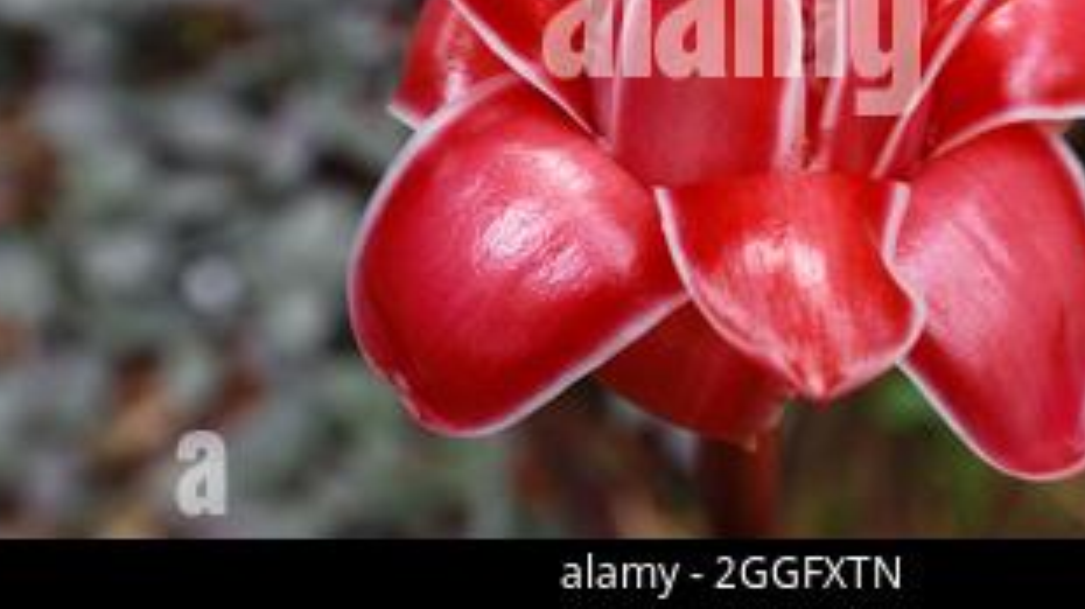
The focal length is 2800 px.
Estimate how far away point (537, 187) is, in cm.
38.9
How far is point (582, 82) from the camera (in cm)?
40.5
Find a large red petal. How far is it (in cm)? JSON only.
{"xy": [502, 264], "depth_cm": 38.4}
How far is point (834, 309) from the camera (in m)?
0.375
